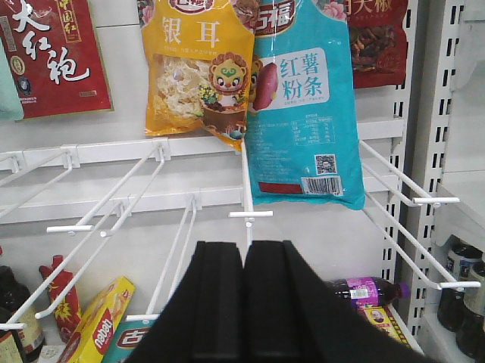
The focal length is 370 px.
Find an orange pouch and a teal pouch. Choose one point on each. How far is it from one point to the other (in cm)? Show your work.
Orange pouch: at (198, 68), depth ≈ 52.3 cm
Teal pouch: at (303, 106), depth ≈ 51.4 cm
Gap in the image plane ≈ 15.6 cm
Depth gap = 52.3 − 51.4 = 0.9 cm
Distance = √(gap in the image plane² + depth gap²) = √(15.6² + 0.9²) = 15.6 cm
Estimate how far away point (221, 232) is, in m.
0.709
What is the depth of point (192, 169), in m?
0.657
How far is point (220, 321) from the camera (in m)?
0.080
